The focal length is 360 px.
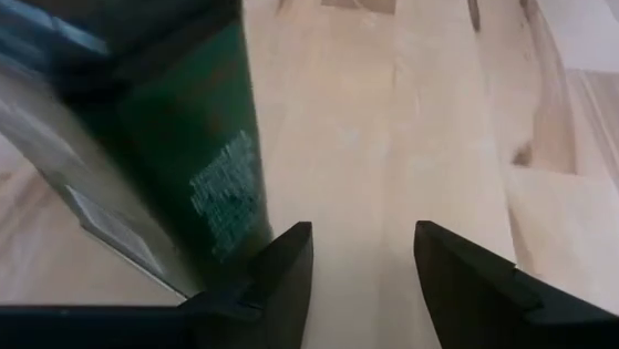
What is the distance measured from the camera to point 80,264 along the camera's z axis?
108 mm

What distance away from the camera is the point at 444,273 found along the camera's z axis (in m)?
0.079

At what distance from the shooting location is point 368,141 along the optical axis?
0.143m

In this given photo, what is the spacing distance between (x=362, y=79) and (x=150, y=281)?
0.397 ft

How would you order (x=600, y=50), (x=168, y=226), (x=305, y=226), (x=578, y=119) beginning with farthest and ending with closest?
1. (x=600, y=50)
2. (x=578, y=119)
3. (x=305, y=226)
4. (x=168, y=226)

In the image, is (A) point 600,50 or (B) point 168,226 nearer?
(B) point 168,226

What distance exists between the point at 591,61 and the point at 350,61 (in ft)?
0.429

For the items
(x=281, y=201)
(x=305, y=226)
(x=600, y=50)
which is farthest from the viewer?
(x=600, y=50)

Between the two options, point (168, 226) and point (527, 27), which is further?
point (527, 27)

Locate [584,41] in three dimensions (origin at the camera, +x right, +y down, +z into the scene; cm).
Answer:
(15.5, -7.5, 19.6)

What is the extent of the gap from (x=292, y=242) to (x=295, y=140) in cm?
6.3

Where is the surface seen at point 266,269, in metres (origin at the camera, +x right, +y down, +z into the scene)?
(-0.009, 0.019, 0.072)

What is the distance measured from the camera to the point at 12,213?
0.388 ft

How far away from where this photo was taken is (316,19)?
198 mm

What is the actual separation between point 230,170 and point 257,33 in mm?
139

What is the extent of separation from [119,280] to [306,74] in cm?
11.3

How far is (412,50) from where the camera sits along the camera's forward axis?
183 millimetres

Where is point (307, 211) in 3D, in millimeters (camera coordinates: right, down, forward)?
(-1, 12, 122)

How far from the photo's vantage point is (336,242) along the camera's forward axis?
115 mm

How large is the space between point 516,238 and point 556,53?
0.128 meters

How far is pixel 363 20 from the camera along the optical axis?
7.83 inches

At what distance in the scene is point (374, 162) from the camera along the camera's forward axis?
13.6 cm
